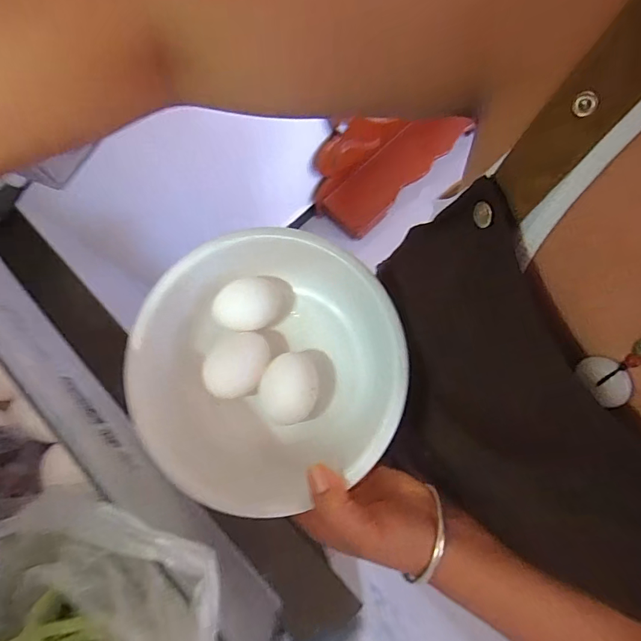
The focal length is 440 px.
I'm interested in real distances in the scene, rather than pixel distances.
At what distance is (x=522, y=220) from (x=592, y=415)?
10.9 centimetres

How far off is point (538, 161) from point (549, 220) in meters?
0.030

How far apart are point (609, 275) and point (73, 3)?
0.283 meters

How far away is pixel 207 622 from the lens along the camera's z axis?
7.65 inches

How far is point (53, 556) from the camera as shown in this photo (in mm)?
256

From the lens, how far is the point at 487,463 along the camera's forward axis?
30.0 centimetres

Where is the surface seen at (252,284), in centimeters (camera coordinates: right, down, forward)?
(-5.3, -2.8, 34.3)

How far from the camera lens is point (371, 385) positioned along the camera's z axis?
34.5cm

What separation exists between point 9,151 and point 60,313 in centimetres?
75.8

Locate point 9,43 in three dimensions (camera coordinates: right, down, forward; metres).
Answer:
(-0.148, -0.132, 0.210)

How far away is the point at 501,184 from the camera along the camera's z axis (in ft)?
0.766

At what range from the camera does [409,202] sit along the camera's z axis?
60.66 inches

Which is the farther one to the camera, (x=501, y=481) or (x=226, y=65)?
(x=501, y=481)

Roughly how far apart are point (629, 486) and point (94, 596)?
0.955ft

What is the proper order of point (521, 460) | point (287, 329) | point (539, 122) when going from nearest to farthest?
point (539, 122)
point (521, 460)
point (287, 329)

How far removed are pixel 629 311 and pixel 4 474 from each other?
1.267 ft

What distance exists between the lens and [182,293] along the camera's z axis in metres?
0.330

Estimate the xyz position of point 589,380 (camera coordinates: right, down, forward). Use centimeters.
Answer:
(13.0, 2.9, 21.4)

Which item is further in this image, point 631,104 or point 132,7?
point 132,7

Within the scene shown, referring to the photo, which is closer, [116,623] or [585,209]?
[585,209]

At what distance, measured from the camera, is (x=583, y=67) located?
7.48 inches

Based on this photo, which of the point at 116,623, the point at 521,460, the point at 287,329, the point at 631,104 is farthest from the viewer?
the point at 287,329

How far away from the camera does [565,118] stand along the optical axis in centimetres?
20.2
